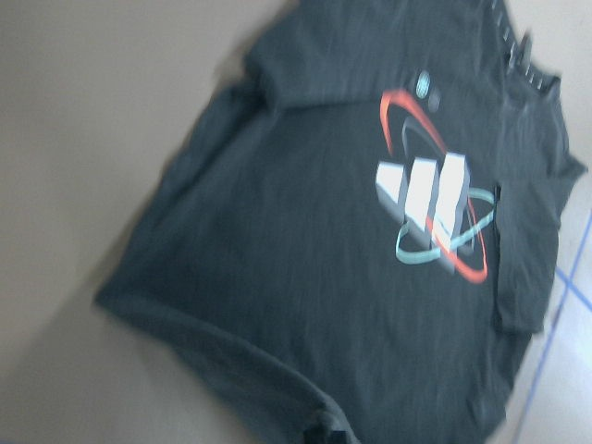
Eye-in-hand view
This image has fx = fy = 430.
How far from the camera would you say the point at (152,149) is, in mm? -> Roughly 317 mm.
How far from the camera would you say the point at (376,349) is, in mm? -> Roughly 438 mm.
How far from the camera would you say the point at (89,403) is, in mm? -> Roughly 306 mm.
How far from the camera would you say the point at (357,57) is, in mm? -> Roughly 410 mm.
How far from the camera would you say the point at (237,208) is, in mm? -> Roughly 356 mm.
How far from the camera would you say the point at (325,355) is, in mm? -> Roughly 406 mm.
